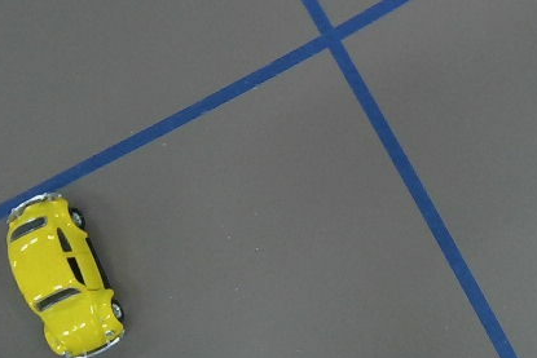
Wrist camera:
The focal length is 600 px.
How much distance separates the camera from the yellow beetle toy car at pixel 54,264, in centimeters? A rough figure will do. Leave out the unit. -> 38
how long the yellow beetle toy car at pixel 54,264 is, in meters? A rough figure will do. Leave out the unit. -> 0.11
